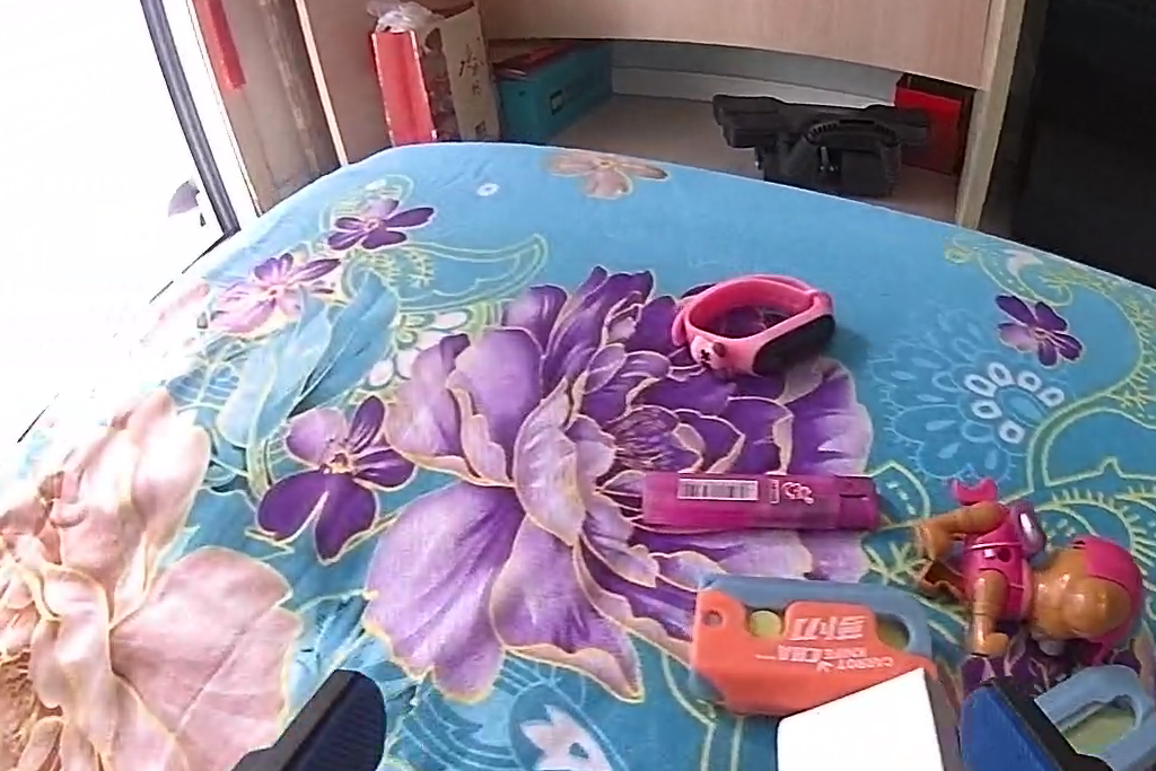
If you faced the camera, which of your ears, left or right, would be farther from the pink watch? right
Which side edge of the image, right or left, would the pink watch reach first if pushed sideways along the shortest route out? right
